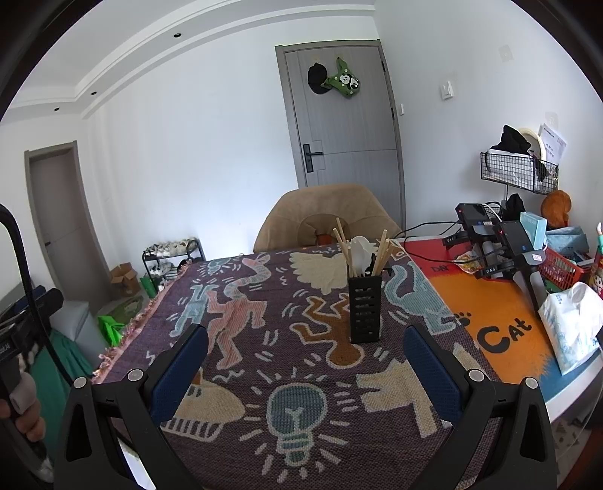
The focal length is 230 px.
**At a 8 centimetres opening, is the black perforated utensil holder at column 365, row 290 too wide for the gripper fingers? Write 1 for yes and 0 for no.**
0

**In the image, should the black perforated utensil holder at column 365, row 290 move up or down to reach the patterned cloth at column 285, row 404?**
down

